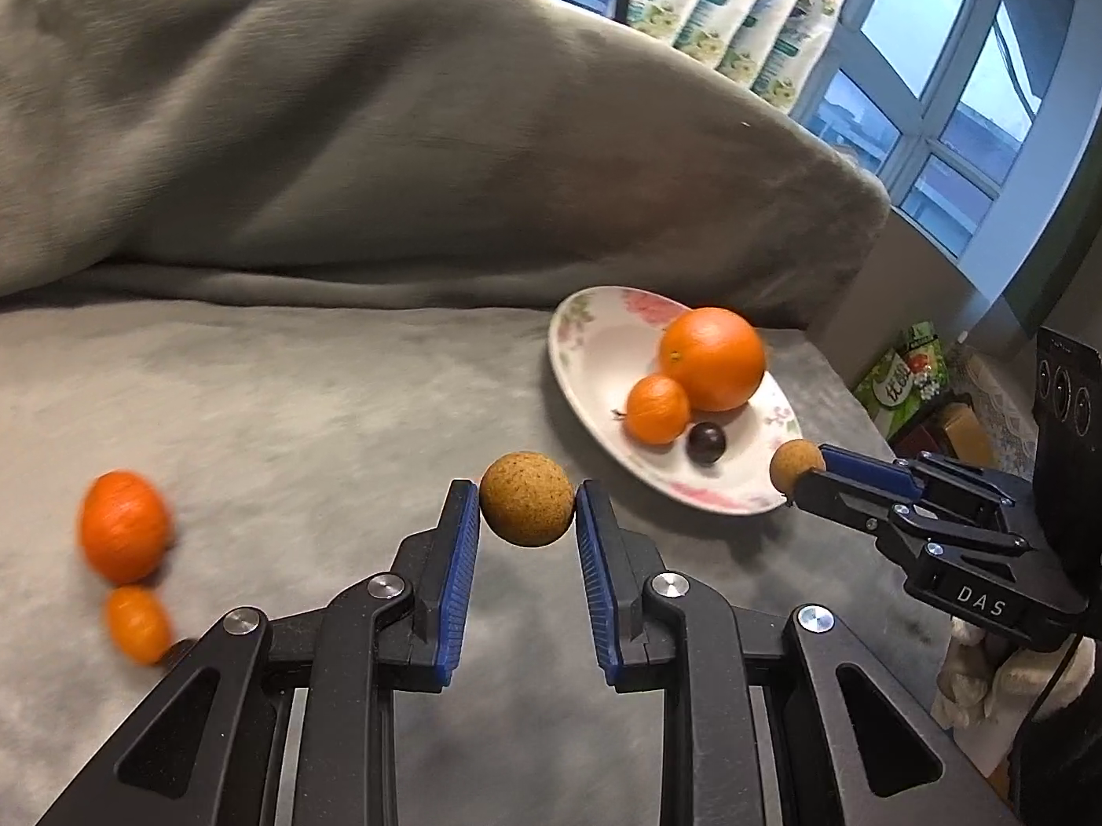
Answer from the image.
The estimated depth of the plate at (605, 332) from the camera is 12 in.
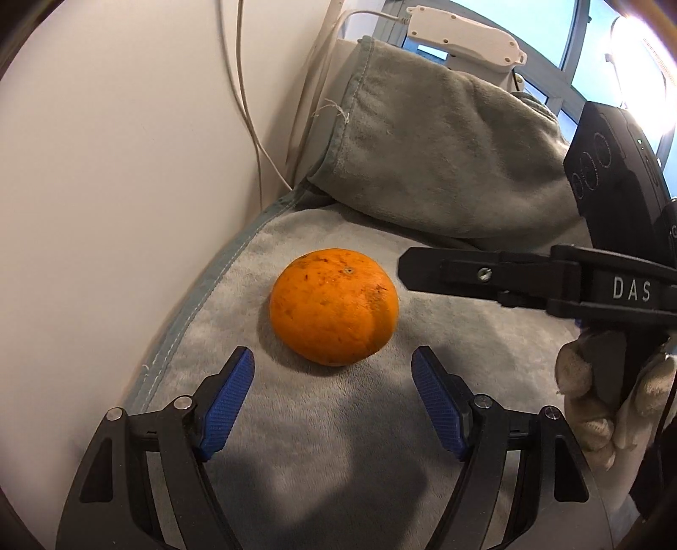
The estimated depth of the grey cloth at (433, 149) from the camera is 9 in.
